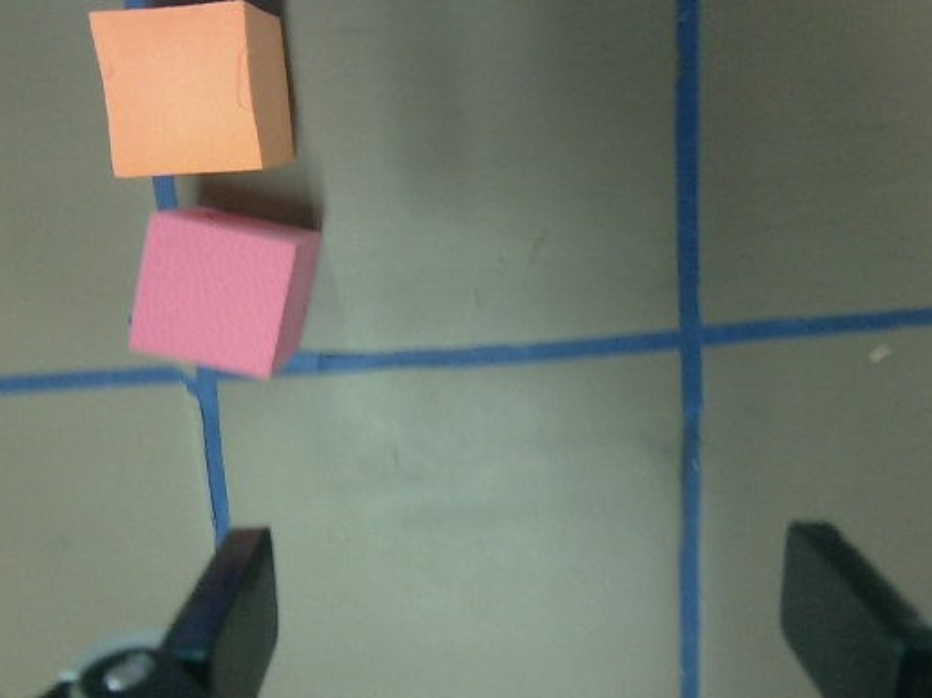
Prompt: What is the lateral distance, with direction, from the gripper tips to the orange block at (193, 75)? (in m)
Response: Left by 0.119 m

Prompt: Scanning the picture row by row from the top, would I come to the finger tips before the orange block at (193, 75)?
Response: No

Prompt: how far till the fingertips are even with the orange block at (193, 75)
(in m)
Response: 0.182 m

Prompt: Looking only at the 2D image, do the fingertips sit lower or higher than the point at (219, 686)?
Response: Higher

